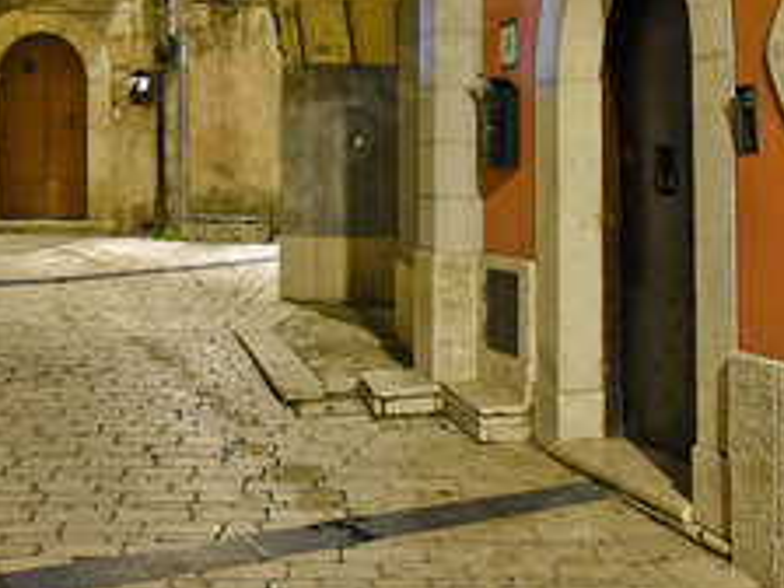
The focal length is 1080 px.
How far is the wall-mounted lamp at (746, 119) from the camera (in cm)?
435.2
